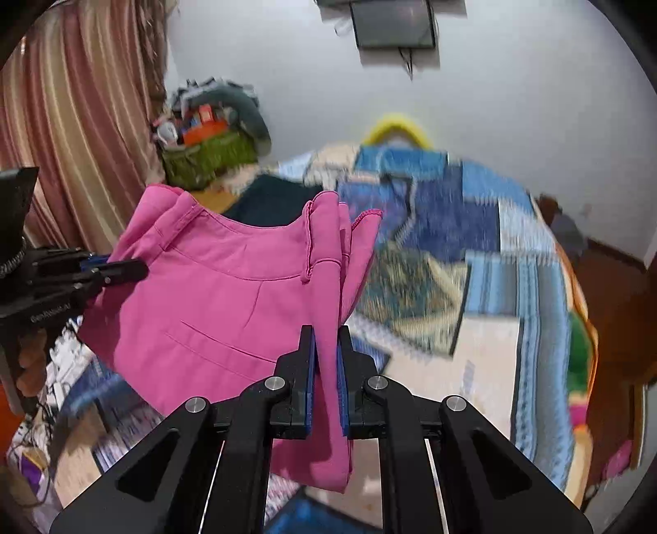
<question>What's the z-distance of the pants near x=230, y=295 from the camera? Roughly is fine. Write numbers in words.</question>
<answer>seventeen centimetres</answer>
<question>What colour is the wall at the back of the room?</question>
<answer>The back wall is white.</answer>
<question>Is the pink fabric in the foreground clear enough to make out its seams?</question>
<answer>Yes, its seams are visible.</answer>
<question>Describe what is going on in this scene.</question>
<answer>A black gripper is holding up a bright pink garment over a surface covered with a patchwork cloth. Striped curtains hang on the left next to a pile of assorted items, and a second black gripper-like device with a hand near it is at the left edge. A plain wall and part of a reddish-brown floor are visible behind.</answer>
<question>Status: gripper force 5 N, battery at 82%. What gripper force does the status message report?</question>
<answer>5 N</answer>
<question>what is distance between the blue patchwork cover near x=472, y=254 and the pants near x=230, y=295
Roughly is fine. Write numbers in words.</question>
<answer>forty-one centimetres</answer>
